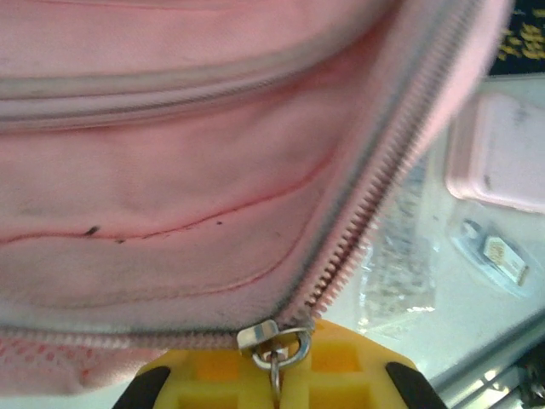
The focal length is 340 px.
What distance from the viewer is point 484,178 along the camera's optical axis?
267 mm

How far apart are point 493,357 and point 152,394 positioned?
39.5cm

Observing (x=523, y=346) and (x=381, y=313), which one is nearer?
(x=381, y=313)

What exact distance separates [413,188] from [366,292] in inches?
3.64

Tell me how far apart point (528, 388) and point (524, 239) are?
17.0 centimetres

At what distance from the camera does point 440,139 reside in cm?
28.3

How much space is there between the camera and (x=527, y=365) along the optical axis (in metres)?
0.362

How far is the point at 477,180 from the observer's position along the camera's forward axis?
267 millimetres

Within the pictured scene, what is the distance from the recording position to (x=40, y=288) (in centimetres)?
12.9

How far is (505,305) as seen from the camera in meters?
0.340

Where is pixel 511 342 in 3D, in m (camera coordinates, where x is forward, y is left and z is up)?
(0.349, -0.251, -0.147)

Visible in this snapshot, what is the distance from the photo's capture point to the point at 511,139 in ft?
0.907

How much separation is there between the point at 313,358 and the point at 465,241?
281mm

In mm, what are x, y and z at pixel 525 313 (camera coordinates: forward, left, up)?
(355, -271, -119)

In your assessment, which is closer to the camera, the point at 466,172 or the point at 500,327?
the point at 466,172

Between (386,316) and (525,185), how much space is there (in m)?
0.169

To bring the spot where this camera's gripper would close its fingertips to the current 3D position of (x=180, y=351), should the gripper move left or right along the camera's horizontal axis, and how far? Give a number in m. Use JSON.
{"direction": "left", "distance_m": 0.021}

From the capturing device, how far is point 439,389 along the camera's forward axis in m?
0.307

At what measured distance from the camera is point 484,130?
10.43 inches

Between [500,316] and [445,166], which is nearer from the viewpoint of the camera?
[445,166]

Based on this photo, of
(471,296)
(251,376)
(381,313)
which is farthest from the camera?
(471,296)

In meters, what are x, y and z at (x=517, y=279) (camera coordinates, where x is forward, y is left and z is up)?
(0.319, -0.235, -0.074)

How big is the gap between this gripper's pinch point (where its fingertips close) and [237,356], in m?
0.023

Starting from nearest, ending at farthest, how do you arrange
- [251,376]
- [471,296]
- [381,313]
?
[251,376]
[381,313]
[471,296]

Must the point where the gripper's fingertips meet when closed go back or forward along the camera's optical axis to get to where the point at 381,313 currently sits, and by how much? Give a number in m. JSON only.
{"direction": "forward", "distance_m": 0.174}

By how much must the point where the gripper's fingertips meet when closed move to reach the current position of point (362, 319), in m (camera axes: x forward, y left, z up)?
(0.167, -0.068, -0.056)

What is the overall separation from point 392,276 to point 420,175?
0.086 m
